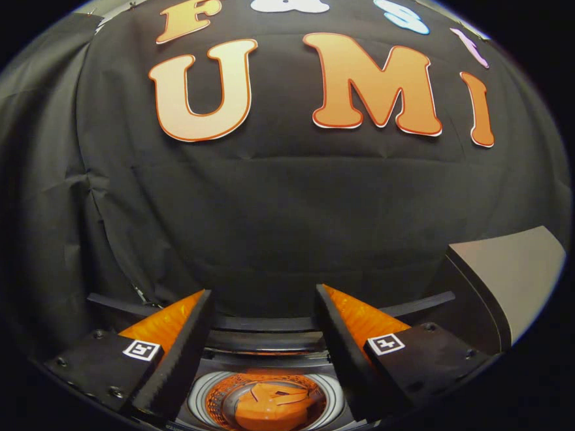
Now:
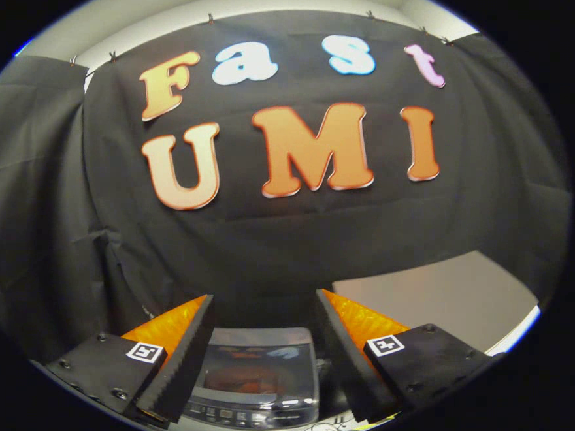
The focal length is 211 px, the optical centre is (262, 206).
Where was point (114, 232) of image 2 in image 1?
[99, 177]
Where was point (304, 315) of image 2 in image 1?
hidden
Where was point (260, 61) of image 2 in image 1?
[308, 0]
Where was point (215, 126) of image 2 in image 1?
[252, 42]
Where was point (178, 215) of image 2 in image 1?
[186, 150]
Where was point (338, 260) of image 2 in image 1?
[390, 222]
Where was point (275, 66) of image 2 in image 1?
[326, 5]
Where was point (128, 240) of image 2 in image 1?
[116, 189]
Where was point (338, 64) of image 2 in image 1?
[393, 19]
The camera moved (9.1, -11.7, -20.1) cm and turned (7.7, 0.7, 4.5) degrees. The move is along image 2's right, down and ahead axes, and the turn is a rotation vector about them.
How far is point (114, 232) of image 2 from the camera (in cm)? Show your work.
In image 1: (99, 177)
Lens distortion: too large to triangulate
Depth ≈ 70.9 cm
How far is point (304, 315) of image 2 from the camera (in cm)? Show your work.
In image 1: hidden, so can't triangulate
Depth ≈ 76.4 cm
